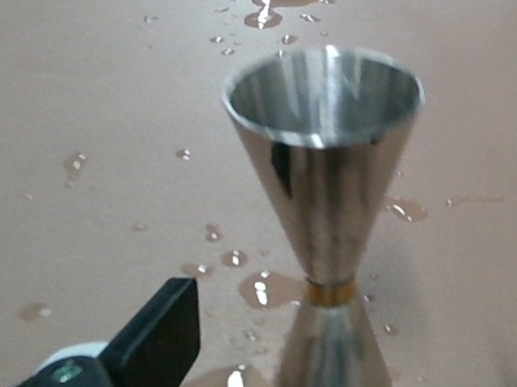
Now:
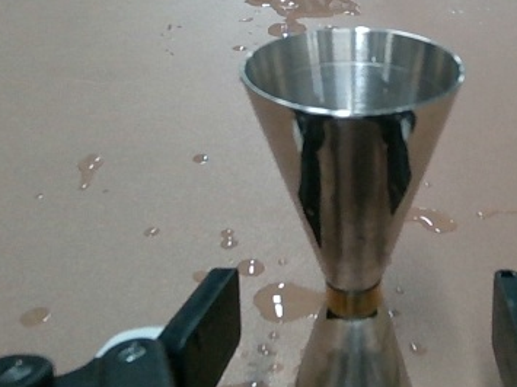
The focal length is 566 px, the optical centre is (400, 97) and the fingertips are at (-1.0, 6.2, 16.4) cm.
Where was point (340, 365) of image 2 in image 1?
[319, 350]
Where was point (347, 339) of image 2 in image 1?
[325, 327]
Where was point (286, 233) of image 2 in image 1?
[267, 225]
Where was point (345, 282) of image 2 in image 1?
[322, 277]
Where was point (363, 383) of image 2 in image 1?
[340, 364]
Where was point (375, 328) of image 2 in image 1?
[350, 315]
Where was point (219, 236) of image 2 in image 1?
[204, 230]
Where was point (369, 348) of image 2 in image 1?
[345, 333]
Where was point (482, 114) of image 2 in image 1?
[453, 102]
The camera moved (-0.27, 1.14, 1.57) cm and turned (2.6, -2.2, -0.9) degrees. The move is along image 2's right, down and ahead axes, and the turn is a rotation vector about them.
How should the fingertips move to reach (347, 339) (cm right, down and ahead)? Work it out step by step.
Same point in image 1: (325, 327)
Lens distortion: small
Without the rotation = (325, 327) rotated by (-2.6, 2.2, 0.9) degrees = (342, 355)
Shift in y = 355 - 339 = 16 px
Pixels from centre = 355 - 97 = 258 px
Depth = (focal length * move down - pixels from centre * move ahead) / shift = (566 * 1.14 - 258 * 1.57) / 16 = (645.24 - 405.06) / 16 = 240.18 / 16 = 15.0 cm
Right of the camera = (x - centre x) * depth / focal length = (347 - 400) * 15.0 / 566 = -1.4 cm
Down from the camera = (y - centre y) * depth / focal length = (339 - 97) * 15.0 / 566 = 6.4 cm
From the fingertips = (right, down, depth) - fingertips = (-1.4, 6.4, 15.0) - (-1.0, 6.2, 16.4) = (-0.4, 0.2, -1.4) cm
Between the fingers? yes
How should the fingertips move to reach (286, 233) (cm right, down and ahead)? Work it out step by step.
Same point in image 1: (267, 225)
Lens distortion: small
Without the rotation = (267, 225) rotated by (-2.6, 2.2, 0.9) degrees = (286, 249)
Shift in y = 249 - 233 = 16 px
Pixels from centre = 249 - 97 = 152 px
Depth = (focal length * move down - pixels from centre * move ahead) / shift = (566 * 1.14 - 152 * 1.57) / 16 = (645.24 - 238.64) / 16 = 406.6 / 16 = 25.4 cm
Right of the camera = (x - centre x) * depth / focal length = (286 - 400) * 25.4 / 566 = -5.1 cm
Down from the camera = (y - centre y) * depth / focal length = (233 - 97) * 25.4 / 566 = 6.1 cm
From the fingertips = (right, down, depth) - fingertips = (-5.1, 6.1, 25.4) - (-1.0, 6.2, 16.4) = (-4.1, -0.1, 9.0) cm
Between the fingers? no
